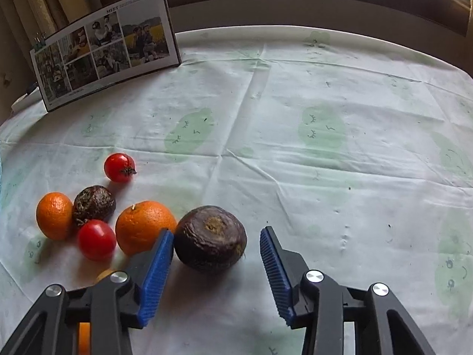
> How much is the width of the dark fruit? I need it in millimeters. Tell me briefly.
39 mm wide.
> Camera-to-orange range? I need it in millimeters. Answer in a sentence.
It's 123 mm away.
